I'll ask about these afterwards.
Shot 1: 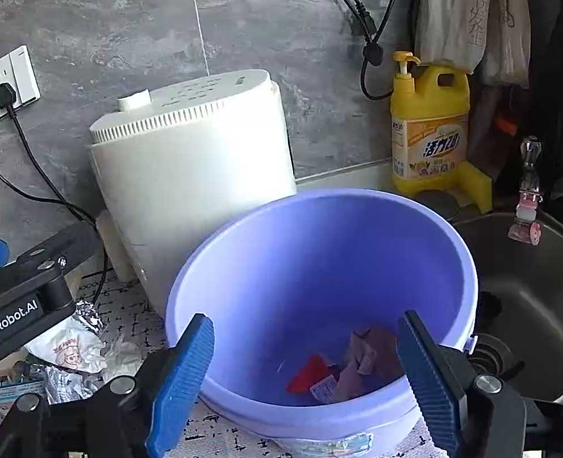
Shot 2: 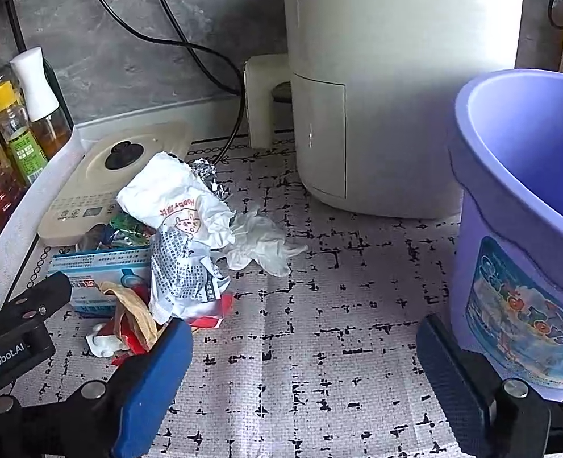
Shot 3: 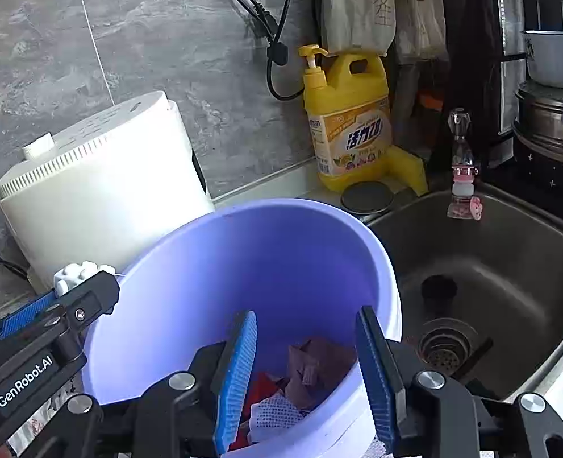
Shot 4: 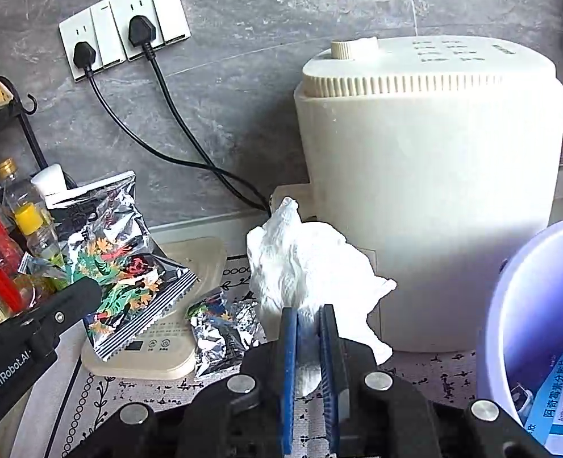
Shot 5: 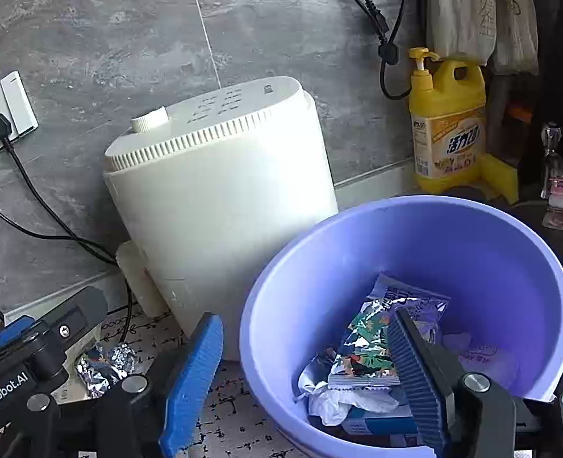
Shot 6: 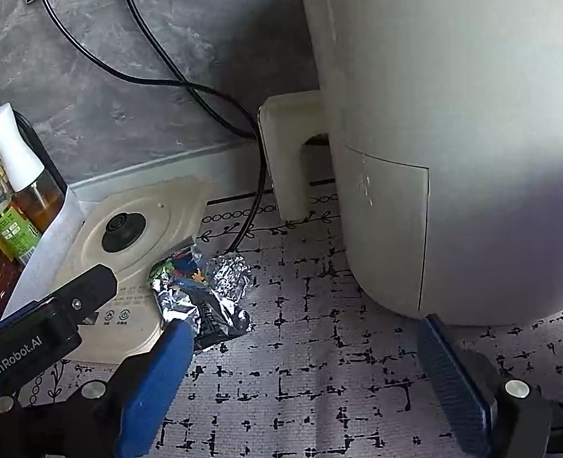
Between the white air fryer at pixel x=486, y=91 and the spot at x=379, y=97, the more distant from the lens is the spot at x=379, y=97.
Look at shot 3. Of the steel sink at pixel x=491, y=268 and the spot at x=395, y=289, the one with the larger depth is the steel sink at pixel x=491, y=268.
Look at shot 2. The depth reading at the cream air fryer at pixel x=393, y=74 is 0.223 m.
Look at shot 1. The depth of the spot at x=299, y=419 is 0.137 m.
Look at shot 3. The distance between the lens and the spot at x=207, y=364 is 0.089 m.
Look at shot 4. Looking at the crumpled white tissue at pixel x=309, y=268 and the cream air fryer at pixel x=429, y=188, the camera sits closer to the crumpled white tissue.
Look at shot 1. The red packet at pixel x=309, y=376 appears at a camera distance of 0.300 m.
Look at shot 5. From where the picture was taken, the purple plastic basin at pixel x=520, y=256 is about 0.187 m away.
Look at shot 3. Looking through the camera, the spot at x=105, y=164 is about 0.244 m away.
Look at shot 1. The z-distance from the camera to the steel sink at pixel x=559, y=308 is 0.427 m.
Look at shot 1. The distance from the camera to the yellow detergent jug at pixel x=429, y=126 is 0.494 m.
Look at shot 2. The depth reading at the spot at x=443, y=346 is 0.084 m.
